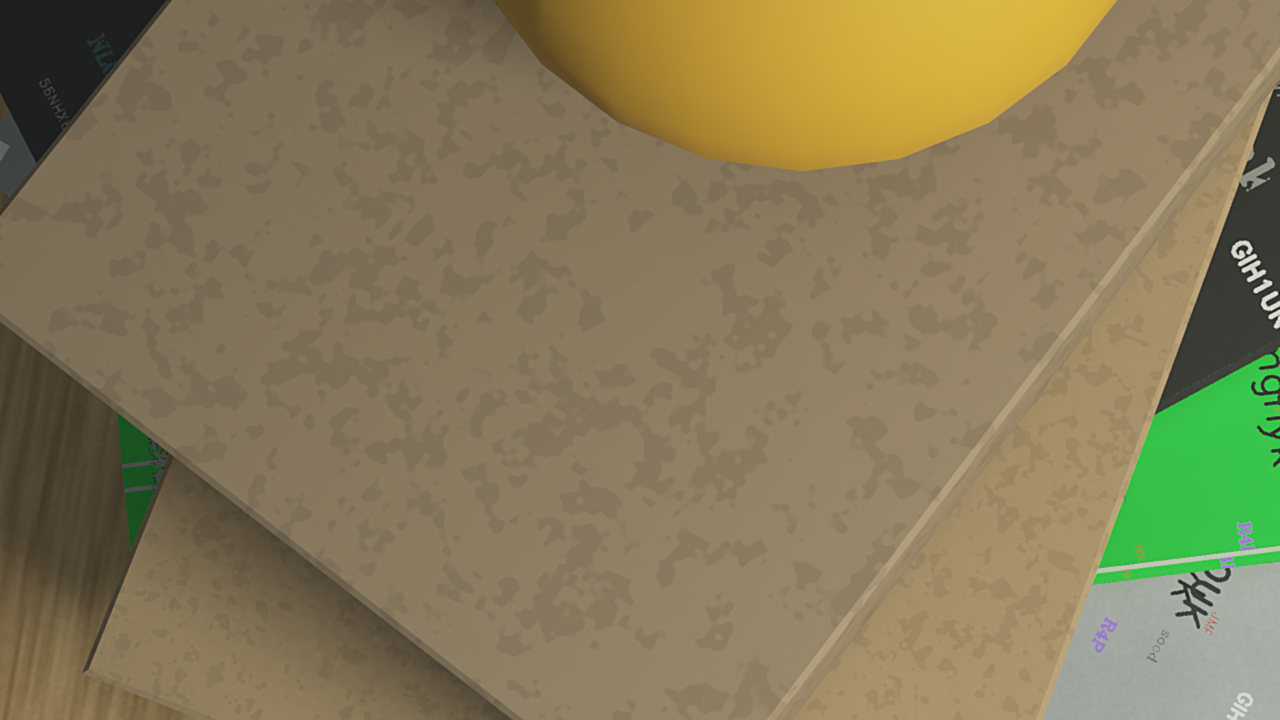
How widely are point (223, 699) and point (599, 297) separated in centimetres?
7.8

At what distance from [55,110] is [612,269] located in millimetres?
112

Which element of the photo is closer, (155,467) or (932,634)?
(932,634)

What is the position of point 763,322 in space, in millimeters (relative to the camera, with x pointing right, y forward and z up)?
(15, 435, 4)

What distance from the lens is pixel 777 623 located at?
430 millimetres

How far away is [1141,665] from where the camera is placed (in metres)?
0.536

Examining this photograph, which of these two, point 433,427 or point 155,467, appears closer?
point 433,427

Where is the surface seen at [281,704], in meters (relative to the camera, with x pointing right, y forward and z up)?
(-0.046, 0.470, -0.044)

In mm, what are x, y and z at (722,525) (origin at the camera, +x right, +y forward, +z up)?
(10, 432, -20)

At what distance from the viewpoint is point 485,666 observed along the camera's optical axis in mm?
431

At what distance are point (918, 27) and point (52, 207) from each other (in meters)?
0.120

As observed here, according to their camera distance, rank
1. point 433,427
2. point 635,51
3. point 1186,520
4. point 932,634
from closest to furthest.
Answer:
point 635,51 → point 433,427 → point 932,634 → point 1186,520

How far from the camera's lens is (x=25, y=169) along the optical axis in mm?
557

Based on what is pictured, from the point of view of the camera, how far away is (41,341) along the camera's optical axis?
0.440 meters

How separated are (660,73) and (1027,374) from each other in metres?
0.072

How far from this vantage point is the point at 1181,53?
0.437 metres

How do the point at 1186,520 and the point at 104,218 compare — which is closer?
the point at 104,218

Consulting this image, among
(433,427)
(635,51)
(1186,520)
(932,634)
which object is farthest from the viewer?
(1186,520)

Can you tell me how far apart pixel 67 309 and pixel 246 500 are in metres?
0.032

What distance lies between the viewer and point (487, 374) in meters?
0.436

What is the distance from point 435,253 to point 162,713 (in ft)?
0.517

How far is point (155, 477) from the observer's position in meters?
0.520

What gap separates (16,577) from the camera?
576 mm
